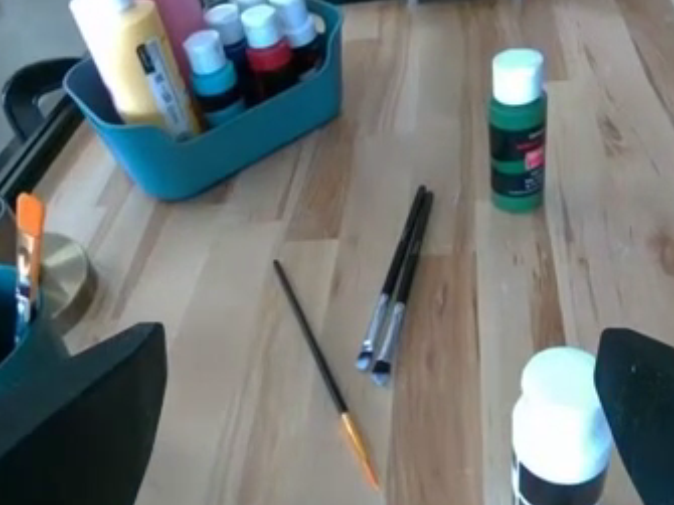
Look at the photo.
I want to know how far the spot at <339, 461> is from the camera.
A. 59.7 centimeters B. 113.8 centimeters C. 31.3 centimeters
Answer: C.
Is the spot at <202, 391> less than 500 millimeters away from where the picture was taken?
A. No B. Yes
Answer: B.
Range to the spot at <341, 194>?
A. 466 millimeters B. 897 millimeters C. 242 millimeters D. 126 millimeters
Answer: A.
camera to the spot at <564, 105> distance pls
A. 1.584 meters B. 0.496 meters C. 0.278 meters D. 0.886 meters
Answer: B.
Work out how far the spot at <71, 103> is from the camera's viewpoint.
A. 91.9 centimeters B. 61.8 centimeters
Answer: B.
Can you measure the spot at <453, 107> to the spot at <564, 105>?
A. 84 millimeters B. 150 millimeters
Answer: A.
